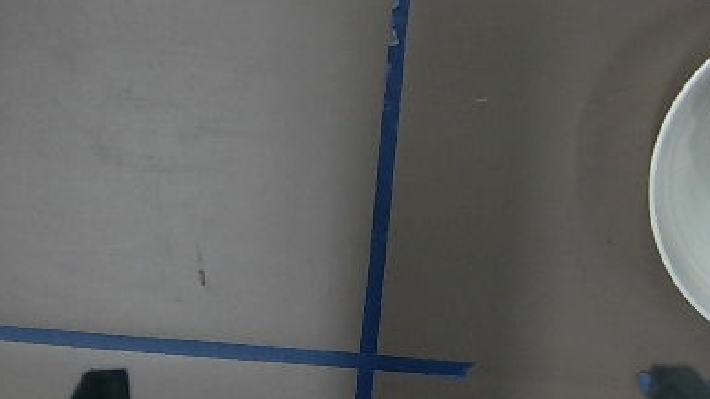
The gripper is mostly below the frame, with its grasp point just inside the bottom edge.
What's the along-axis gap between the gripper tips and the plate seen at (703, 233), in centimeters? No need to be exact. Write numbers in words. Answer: Thirty-two centimetres.
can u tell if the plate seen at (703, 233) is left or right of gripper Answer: Right.
